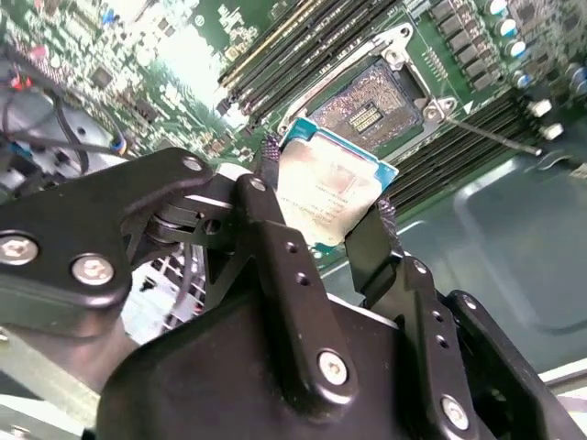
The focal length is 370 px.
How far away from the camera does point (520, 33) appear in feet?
0.690

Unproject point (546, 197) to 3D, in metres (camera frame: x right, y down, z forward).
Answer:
(0.156, -0.013, 0.222)

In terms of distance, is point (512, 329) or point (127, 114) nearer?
point (512, 329)

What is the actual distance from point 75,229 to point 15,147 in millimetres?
226

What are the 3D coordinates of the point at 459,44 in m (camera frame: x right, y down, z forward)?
(0.097, -0.101, 0.209)

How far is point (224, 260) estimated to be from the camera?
109 mm

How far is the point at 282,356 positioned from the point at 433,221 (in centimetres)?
23.5

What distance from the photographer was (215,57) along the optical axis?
224 mm

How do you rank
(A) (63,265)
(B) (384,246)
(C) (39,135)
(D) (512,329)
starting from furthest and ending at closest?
(C) (39,135)
(D) (512,329)
(B) (384,246)
(A) (63,265)

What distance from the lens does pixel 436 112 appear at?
23.3 centimetres

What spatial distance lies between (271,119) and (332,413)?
0.697 ft

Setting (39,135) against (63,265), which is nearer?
(63,265)

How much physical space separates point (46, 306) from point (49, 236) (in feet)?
0.043

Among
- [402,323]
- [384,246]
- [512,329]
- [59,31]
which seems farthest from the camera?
[59,31]

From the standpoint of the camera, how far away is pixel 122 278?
63 millimetres

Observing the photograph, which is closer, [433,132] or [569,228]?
[569,228]

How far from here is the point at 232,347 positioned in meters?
0.064

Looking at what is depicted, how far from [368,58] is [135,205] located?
188 mm

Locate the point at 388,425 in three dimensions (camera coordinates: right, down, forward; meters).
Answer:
(0.018, 0.038, 0.066)

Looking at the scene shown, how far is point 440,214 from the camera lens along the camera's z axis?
0.271m

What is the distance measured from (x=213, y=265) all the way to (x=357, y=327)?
4.6cm

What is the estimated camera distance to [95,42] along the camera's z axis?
0.221 metres

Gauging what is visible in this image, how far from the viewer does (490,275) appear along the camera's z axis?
21.1 cm
